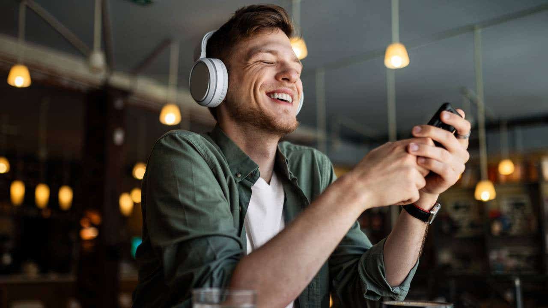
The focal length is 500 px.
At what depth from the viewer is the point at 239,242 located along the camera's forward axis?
90 cm

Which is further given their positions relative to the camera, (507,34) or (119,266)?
(119,266)

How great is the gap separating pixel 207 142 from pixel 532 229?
906 centimetres

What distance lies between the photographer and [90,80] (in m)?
6.48

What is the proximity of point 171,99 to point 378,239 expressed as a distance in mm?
5263

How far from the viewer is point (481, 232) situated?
927 cm

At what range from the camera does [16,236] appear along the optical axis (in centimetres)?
1253

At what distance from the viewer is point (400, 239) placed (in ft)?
3.53

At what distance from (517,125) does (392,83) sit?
142 inches

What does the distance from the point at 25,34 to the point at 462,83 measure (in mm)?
5681

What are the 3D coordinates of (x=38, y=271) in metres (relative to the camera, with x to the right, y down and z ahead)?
(-5.76, 2.88, 12.20)

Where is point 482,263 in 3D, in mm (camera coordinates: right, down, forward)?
(3842, 2026, 9188)

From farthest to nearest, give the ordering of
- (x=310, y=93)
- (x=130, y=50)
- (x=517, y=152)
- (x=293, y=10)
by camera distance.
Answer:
(x=517, y=152), (x=310, y=93), (x=130, y=50), (x=293, y=10)

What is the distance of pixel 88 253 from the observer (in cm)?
661

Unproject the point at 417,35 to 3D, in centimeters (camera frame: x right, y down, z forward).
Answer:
(156, -129, 541)

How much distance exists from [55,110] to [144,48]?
2832 millimetres

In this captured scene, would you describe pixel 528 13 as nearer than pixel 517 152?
Yes

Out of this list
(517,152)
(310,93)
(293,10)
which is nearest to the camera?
(293,10)

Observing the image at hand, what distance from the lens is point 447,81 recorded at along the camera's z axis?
7.06 m

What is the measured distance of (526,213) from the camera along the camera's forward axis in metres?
9.04

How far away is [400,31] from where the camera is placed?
208 inches

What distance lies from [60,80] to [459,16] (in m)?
4.70

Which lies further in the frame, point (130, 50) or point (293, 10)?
point (130, 50)
